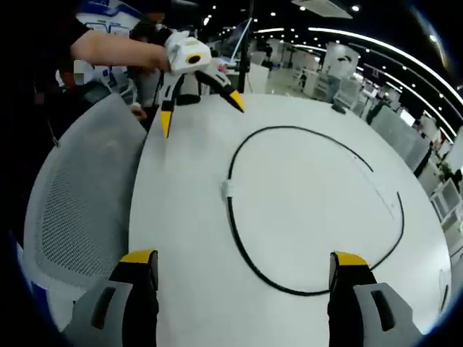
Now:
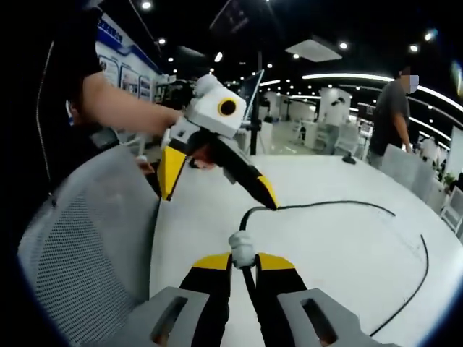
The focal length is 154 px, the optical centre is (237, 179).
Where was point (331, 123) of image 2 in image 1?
[333, 76]
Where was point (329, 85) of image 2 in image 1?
[337, 41]
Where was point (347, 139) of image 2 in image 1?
[347, 94]
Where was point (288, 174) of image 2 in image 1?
[269, 111]
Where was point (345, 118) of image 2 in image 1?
[350, 75]
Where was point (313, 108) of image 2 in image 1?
[317, 59]
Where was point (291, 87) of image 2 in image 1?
[296, 36]
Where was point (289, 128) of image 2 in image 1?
[290, 74]
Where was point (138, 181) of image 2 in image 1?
[130, 119]
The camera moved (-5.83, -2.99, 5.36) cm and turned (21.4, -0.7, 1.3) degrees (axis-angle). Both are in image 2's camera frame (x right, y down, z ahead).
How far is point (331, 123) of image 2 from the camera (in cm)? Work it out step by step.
Same point in image 1: (333, 76)
Lens distortion: too large to triangulate
Depth by eye ≈ 288.1 cm
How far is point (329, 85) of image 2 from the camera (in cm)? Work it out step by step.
Same point in image 1: (337, 41)
Lens distortion: too large to triangulate
Depth by eye ≈ 414.4 cm
